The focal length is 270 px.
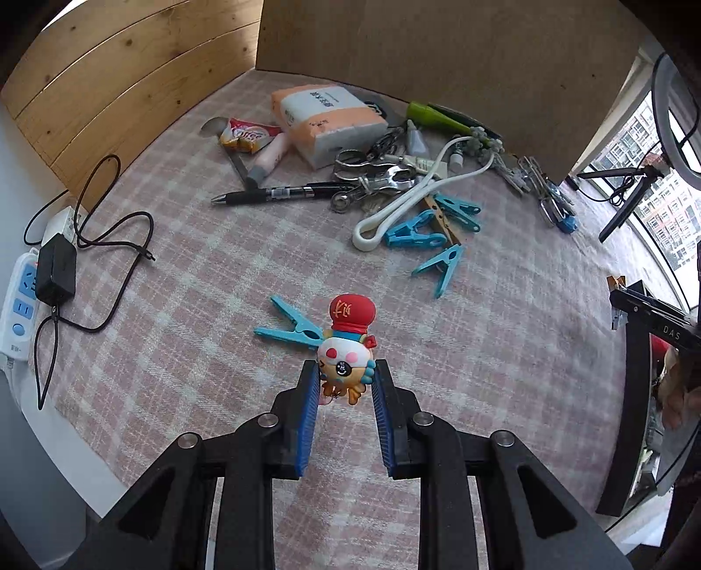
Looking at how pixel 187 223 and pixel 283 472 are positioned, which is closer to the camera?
pixel 283 472

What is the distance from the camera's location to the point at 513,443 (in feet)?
0.20

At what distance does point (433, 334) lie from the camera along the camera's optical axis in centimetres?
21.9

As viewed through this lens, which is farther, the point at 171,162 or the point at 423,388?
the point at 171,162

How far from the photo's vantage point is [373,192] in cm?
25.2

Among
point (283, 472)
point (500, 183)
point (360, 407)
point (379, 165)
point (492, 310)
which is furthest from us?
point (500, 183)

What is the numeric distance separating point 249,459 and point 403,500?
0.17 m

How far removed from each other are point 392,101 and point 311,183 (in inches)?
9.42

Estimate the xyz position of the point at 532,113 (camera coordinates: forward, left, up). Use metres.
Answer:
(0.256, -0.277, 0.273)

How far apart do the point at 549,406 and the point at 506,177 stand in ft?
0.97

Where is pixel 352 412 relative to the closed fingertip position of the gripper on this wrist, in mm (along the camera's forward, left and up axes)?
(59, -5, -52)

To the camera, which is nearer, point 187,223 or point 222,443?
point 222,443

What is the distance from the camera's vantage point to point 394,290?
8.96 inches

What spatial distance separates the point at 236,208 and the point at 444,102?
0.34 meters

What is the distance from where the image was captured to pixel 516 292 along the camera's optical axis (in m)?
0.24

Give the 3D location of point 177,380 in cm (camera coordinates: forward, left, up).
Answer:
(17.8, 13.6, -6.7)

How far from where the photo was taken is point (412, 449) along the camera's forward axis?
71 mm

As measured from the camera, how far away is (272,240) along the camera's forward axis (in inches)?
9.05

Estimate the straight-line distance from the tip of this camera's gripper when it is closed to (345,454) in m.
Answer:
0.10

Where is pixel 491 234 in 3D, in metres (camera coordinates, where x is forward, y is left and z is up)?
(0.267, -0.163, 0.071)

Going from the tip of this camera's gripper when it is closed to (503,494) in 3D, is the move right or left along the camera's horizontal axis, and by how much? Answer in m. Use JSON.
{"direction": "right", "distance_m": 0.041}

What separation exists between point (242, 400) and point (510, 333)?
0.815ft

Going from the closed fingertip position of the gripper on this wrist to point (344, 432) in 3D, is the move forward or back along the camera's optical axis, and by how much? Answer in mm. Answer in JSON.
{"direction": "forward", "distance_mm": 53}

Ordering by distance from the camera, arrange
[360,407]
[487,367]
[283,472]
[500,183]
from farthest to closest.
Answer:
[500,183] → [487,367] → [360,407] → [283,472]

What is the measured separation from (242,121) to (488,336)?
0.37m

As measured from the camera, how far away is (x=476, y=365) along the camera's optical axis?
0.701 ft

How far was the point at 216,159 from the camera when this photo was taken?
258 millimetres
